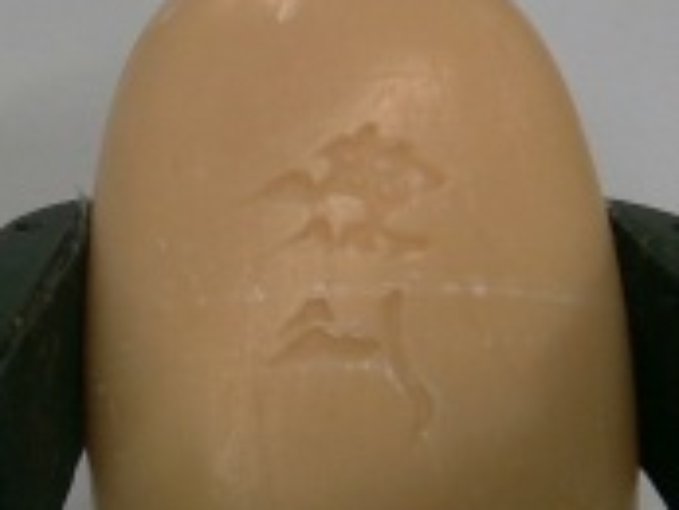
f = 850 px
Behind the point at (543,229), at a greater camera distance, sits the point at (21,166), by 85 mm.
Measured from the camera, the soap bar at (363,327) is 78 mm away.
distance from the soap bar at (363,327) to the point at (402,49) is roughly 29 mm
The point at (37,409) has a depth from the camera of 74 mm.
The point at (37,409) and the point at (543,229) are 50 mm apart.
Measured in 3D, the distance from the point at (221,386) to the point at (84,366) is 18 mm.
